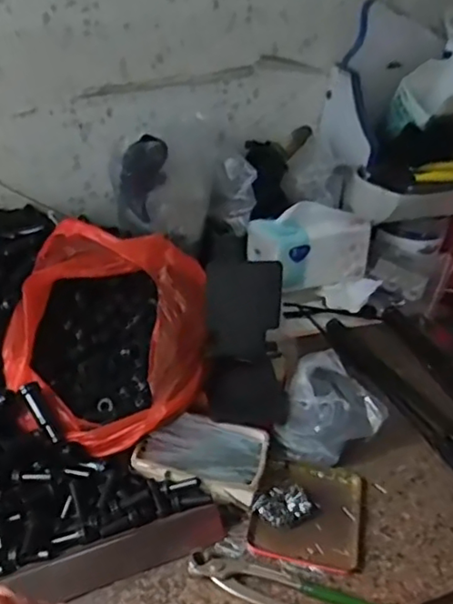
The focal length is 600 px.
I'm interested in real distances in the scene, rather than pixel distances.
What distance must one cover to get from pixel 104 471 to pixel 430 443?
1.186 ft

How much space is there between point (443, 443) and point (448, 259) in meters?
0.33

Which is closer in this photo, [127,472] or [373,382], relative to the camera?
[127,472]

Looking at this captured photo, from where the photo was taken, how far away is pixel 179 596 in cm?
49.1

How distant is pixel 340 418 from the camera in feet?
1.99

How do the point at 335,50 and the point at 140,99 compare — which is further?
the point at 335,50

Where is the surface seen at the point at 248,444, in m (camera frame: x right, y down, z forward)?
(0.022, 0.150, 0.612)

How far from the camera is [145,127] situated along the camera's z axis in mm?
881

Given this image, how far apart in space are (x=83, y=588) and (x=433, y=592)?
311 millimetres

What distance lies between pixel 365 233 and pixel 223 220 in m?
0.19

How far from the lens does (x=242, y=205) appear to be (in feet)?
2.84

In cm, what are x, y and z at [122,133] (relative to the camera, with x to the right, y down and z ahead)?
(-14.9, -22.8, 87.0)

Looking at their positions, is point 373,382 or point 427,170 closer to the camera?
point 373,382

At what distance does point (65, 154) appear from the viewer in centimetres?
85.3

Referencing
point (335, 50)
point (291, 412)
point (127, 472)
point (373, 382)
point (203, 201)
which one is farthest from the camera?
point (335, 50)

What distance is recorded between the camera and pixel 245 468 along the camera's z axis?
592mm

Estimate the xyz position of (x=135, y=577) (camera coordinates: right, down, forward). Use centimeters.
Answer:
(-8.1, 24.8, 50.2)

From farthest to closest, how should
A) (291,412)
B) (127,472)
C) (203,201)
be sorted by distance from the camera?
(203,201), (291,412), (127,472)

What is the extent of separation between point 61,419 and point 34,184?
40.9 cm

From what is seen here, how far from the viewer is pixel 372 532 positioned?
57.0 cm

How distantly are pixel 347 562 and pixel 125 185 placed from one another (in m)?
0.54

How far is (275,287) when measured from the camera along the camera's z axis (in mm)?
636

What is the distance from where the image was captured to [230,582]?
498mm
